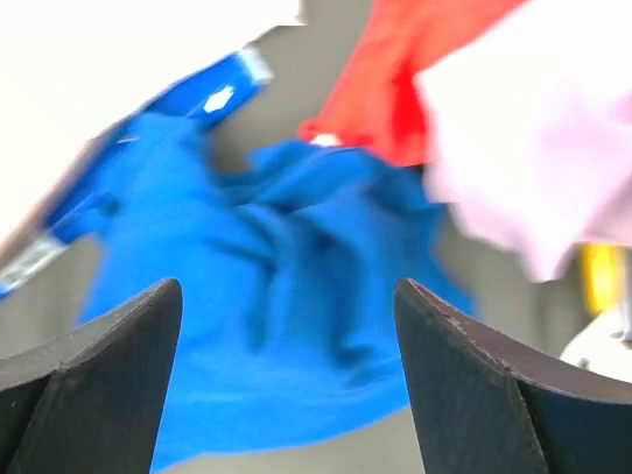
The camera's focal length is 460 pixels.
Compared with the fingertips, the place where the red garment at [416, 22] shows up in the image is higher.
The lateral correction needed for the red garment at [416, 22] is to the right.
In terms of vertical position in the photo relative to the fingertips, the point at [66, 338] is further down.
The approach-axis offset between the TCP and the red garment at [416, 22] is 176 millimetres.
